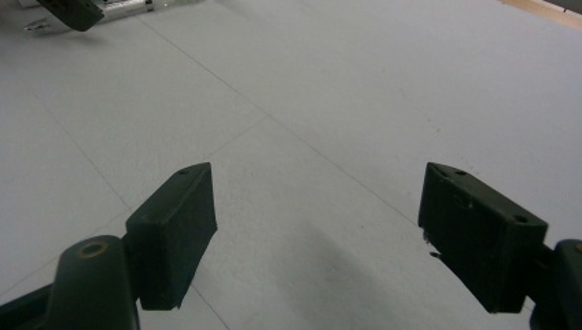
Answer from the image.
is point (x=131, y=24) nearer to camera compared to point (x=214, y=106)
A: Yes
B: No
B
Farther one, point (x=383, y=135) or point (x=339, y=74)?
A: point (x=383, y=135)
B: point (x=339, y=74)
B
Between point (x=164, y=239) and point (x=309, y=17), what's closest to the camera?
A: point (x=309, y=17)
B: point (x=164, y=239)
B
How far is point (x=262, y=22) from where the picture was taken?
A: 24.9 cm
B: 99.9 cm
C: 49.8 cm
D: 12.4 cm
A
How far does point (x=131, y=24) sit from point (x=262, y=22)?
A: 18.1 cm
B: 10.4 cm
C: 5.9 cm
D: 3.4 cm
B
